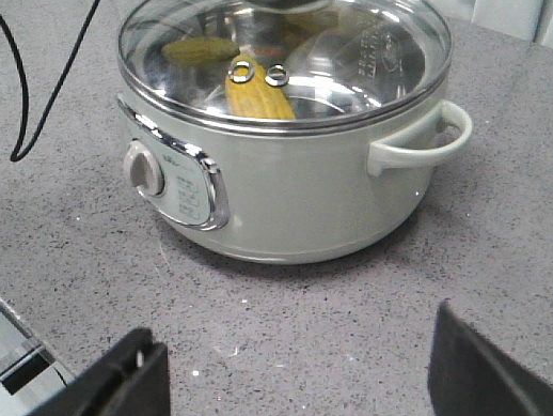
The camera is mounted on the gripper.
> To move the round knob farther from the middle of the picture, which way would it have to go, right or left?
left
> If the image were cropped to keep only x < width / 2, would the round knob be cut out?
no
